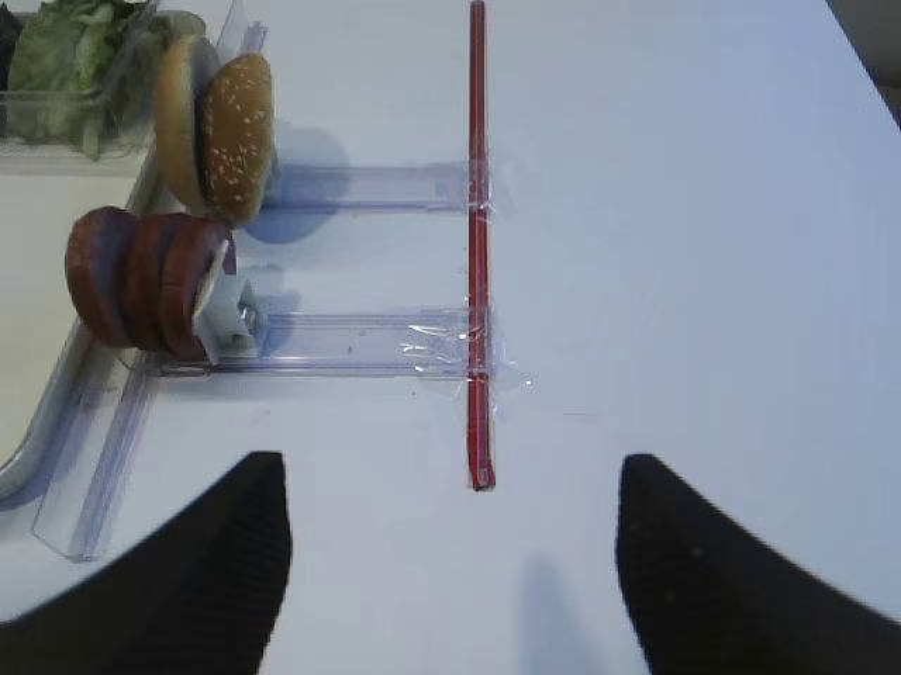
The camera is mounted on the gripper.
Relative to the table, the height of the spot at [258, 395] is 0mm.
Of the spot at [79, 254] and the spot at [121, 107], the spot at [79, 254] is higher.
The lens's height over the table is 287mm.
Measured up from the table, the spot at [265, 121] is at 76mm.
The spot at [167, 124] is 71mm above the table.
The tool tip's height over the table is 172mm.
